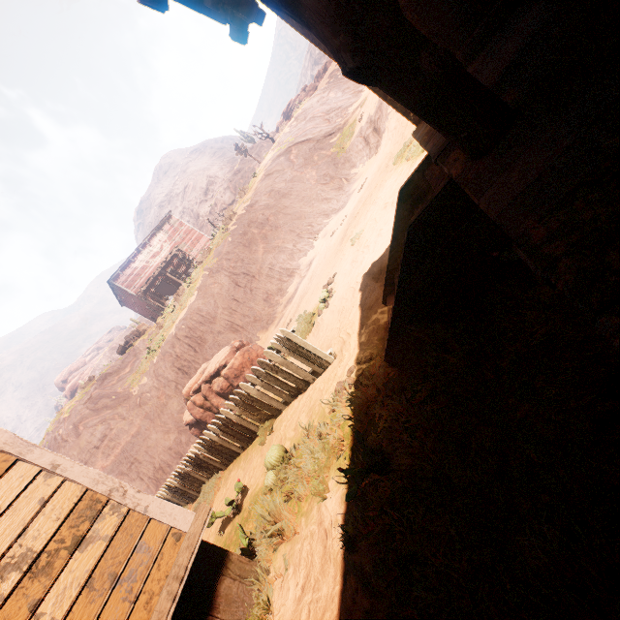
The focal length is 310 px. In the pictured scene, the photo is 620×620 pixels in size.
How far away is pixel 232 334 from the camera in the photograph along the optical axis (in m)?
16.5

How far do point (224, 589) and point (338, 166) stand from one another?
19796 millimetres

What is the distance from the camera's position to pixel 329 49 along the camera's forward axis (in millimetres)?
1638

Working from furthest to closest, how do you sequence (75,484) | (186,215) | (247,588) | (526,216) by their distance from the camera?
(186,215)
(247,588)
(75,484)
(526,216)

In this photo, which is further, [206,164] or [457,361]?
[206,164]

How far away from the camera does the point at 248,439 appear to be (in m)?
6.73

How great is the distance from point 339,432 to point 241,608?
1.87m

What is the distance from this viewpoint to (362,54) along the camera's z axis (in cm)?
157

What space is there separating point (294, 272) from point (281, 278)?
0.86 meters

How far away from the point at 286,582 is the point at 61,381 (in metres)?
78.3

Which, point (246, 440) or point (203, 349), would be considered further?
point (203, 349)

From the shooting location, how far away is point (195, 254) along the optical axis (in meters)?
34.8

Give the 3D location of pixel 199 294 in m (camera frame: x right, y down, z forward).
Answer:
(-6.42, -0.87, 17.95)

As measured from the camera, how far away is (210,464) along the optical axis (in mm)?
7629

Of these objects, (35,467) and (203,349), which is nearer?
(35,467)

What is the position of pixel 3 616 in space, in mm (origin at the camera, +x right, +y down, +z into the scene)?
(-2177, 2177, 2201)

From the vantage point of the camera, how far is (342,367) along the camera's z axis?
15.4 feet

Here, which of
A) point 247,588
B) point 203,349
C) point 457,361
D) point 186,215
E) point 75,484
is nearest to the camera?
point 457,361

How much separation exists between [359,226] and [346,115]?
1609cm

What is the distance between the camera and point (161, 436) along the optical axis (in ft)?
52.4

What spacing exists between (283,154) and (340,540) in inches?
961

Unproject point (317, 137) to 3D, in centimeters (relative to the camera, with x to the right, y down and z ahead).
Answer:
(52, -1230, 2205)

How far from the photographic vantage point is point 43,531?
101 inches
